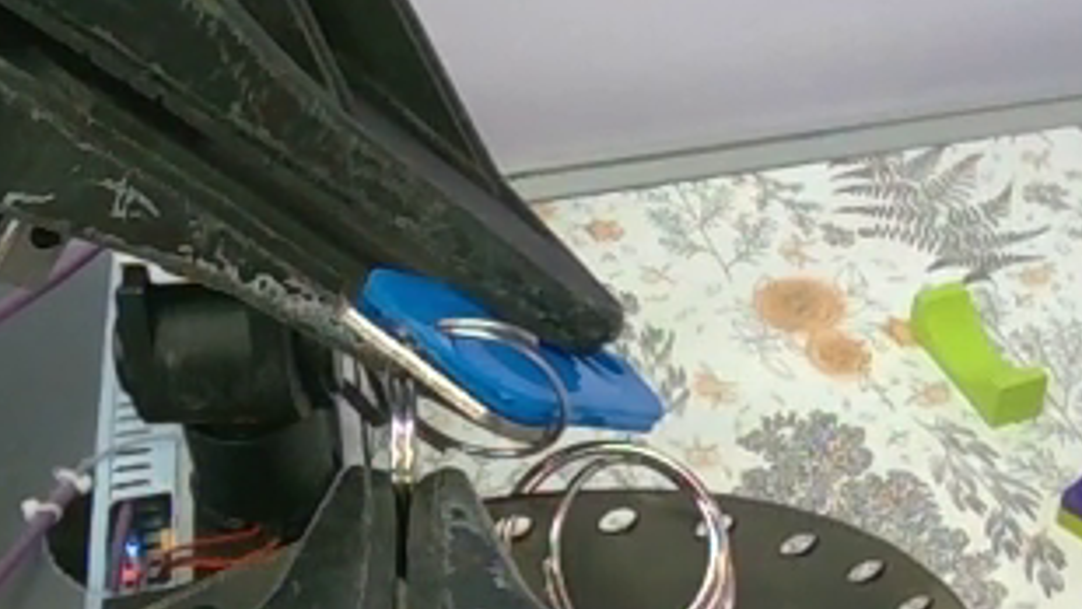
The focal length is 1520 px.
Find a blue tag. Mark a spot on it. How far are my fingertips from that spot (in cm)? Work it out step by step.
Where the fingertips would meet: pixel (405, 494), depth ≈ 14.9 cm
Blue tag: pixel (404, 299), depth ≈ 16.2 cm
Forward = object depth − fingertip depth = 16.2 − 14.9 = 1.3 cm
Right of the fingertips ≈ 0.0 cm
Down from the fingertips ≈ -1.9 cm
Straight-line distance = √(forward² + right² + down²) = √(1.3² + 0.0² + (-1.9)²) = 2.3 cm
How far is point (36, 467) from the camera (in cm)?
73.5
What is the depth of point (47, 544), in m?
0.696
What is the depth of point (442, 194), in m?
0.164
